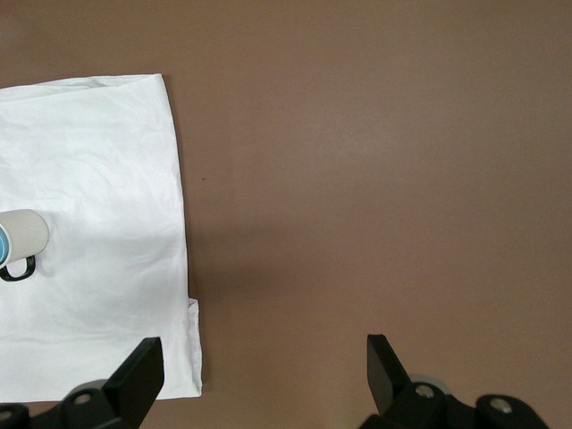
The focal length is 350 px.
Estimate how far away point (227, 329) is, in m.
0.66
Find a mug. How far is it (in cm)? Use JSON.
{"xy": [24, 235], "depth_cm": 58.9}
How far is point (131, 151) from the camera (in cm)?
62.2
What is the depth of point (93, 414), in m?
0.10
